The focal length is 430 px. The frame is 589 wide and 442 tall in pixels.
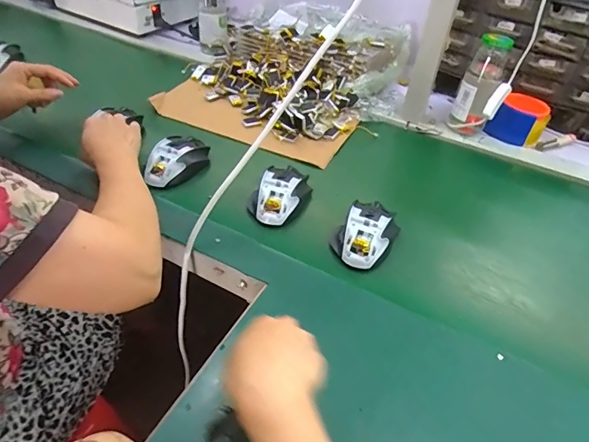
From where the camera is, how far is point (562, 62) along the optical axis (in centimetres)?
74.2

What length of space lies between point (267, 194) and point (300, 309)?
0.546ft

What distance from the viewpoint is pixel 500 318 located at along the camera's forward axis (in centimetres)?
50.6

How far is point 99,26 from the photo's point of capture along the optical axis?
108.1cm

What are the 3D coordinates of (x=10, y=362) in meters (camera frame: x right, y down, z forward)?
(-0.345, 0.172, 0.527)

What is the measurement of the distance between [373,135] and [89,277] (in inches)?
20.81

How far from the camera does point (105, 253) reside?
39.4 centimetres

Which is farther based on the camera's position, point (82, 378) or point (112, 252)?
point (82, 378)

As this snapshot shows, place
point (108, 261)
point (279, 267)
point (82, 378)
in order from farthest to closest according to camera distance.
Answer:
1. point (82, 378)
2. point (279, 267)
3. point (108, 261)

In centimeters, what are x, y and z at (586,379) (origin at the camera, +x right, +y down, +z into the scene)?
(30.7, 16.7, 46.3)

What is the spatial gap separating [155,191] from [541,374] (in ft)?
1.74

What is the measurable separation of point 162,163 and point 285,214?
0.671ft

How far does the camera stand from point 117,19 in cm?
101.4

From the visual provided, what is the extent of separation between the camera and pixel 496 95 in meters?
0.72

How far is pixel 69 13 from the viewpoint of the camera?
1.07 m

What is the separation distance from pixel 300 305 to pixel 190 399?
0.16 meters

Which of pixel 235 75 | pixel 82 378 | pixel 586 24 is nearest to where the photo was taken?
pixel 82 378

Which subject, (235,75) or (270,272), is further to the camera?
(235,75)

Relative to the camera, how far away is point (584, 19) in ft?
2.25

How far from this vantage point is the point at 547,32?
0.72m

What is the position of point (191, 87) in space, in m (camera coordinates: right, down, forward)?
(-0.202, -0.262, 0.843)

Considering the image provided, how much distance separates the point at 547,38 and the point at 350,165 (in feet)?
1.27

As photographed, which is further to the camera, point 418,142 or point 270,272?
point 418,142
